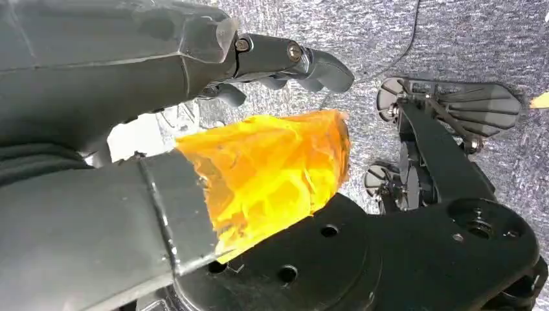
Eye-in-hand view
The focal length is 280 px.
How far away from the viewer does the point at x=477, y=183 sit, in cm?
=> 27.3 centimeters
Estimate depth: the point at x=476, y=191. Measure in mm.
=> 262 millimeters
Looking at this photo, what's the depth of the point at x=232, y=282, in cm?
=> 13.0 centimeters
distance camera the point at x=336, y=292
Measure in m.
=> 0.124 meters
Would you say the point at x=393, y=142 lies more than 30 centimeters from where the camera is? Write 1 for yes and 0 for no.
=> 1
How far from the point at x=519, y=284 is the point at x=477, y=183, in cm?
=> 10.3 centimeters
